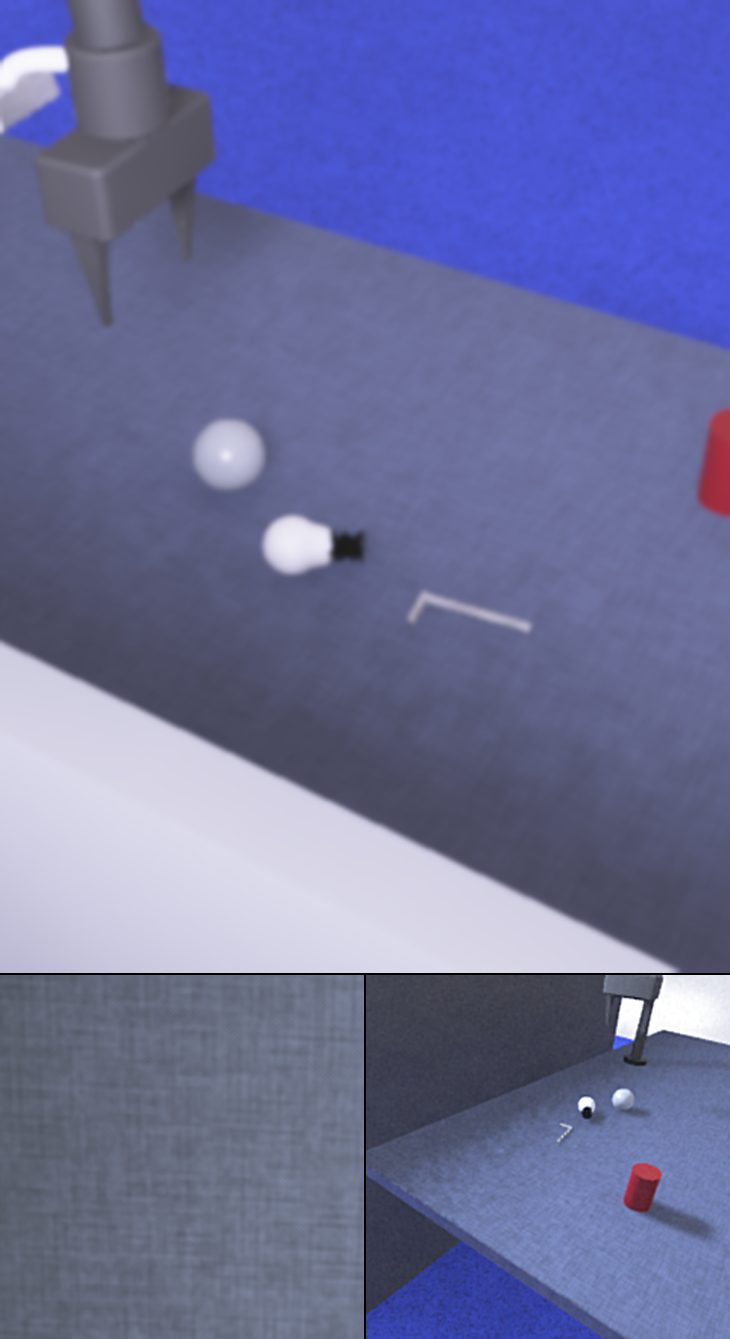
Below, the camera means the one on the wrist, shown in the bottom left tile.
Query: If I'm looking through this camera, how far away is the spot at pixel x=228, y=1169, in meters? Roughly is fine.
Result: 0.32 meters
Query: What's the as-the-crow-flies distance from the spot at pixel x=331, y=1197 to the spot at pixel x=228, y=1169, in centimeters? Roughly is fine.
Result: 4 centimeters
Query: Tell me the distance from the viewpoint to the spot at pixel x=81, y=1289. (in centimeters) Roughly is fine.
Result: 34 centimeters
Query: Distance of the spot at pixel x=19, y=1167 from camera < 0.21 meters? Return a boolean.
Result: False
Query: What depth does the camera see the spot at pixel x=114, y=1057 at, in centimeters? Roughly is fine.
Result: 32 centimeters
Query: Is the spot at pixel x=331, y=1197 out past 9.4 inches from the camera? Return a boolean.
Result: True
